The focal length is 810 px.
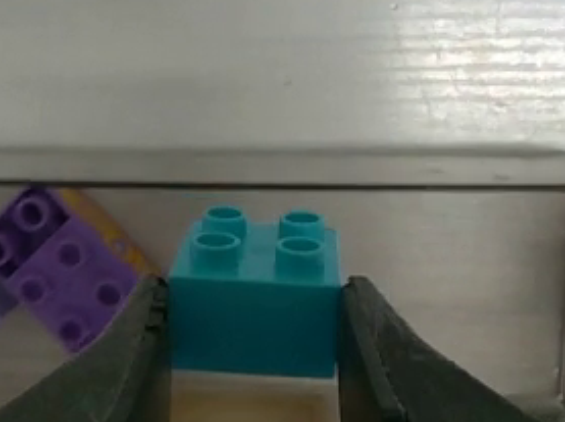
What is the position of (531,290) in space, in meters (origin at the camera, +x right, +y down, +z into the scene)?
(0.076, 0.024, 0.247)

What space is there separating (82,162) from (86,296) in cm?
4.2

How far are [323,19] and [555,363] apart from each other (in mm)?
127

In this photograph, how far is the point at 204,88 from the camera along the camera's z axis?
0.789 feet

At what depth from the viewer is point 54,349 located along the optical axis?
259 millimetres

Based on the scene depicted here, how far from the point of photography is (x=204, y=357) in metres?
0.14

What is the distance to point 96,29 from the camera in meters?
0.24

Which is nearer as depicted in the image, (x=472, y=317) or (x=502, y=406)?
(x=502, y=406)

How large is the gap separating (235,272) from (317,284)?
0.58 inches

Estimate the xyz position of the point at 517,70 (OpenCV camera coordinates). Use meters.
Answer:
(0.068, -0.041, 0.234)

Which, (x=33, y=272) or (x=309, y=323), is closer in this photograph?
(x=309, y=323)

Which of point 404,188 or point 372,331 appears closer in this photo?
point 372,331

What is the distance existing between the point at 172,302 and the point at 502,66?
14.6cm

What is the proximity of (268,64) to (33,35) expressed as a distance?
72 mm

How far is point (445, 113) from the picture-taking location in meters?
0.24

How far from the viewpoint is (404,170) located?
9.40 inches

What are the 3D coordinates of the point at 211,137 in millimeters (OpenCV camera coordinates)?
(-22, -23, 243)

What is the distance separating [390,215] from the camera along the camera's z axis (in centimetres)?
24.5

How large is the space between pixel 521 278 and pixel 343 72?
0.08 meters

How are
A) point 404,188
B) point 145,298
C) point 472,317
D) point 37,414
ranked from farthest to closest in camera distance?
point 472,317 > point 404,188 > point 145,298 > point 37,414

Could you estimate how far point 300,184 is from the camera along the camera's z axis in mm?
244

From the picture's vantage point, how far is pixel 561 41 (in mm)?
231

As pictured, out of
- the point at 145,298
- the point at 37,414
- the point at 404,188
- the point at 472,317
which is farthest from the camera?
the point at 472,317
